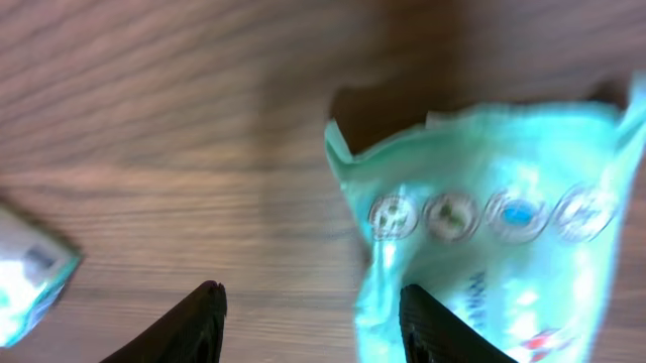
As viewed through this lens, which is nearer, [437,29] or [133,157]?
[437,29]

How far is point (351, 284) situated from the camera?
0.451ft

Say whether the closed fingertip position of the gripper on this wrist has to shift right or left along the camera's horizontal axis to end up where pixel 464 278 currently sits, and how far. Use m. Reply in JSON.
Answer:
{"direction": "right", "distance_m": 0.043}

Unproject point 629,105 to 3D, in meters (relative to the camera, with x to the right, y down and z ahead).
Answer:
(0.081, -0.020, 0.085)

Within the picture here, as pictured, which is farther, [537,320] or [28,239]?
[28,239]

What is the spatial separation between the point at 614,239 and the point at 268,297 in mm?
130

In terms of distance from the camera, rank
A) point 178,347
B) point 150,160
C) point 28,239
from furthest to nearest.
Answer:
point 28,239
point 150,160
point 178,347

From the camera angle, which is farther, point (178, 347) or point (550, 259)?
point (550, 259)

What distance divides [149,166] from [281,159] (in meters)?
0.055

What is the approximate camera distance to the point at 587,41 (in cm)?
8.0

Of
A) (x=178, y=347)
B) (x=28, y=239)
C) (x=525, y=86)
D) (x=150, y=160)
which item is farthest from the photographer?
(x=28, y=239)

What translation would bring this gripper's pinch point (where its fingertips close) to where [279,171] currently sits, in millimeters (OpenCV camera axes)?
(-14, -38, 22)

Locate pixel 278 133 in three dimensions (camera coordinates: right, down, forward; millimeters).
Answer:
(-14, -15, 109)

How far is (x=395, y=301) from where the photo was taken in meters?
0.105

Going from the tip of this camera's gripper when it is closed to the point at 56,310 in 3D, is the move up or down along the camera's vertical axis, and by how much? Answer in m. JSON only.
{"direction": "down", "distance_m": 0.045}

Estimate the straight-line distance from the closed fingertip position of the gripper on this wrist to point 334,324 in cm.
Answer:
6.7

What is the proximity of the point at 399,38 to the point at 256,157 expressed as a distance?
0.060 m

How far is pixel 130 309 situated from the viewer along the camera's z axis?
0.182 m

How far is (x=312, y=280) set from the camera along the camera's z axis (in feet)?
0.464

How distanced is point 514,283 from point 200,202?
4.46 inches

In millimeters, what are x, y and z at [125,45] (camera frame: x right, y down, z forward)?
(-62, -43, 104)

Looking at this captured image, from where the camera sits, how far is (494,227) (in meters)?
0.091

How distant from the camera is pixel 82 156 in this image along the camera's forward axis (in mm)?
131

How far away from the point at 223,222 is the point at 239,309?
5.4cm

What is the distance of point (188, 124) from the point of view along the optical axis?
114mm

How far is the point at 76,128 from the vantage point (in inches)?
4.92
